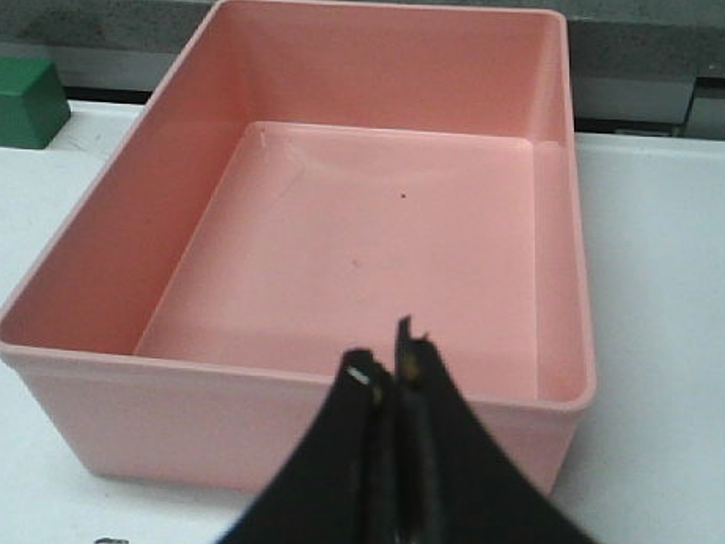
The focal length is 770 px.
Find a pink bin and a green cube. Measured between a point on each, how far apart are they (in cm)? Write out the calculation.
Pink bin: at (338, 169), depth ≈ 55.3 cm
Green cube: at (16, 102), depth ≈ 55.9 cm
Difference in the image plane ≈ 23.6 cm
Depth difference = 55.9 - 55.3 = 0.6 cm
Straight-line distance = √(difference in the image plane² + depth difference²) = √(23.6² + 0.6²) = 23.6 cm
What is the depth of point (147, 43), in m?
0.592
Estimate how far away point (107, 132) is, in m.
0.596
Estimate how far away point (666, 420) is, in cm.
39.4
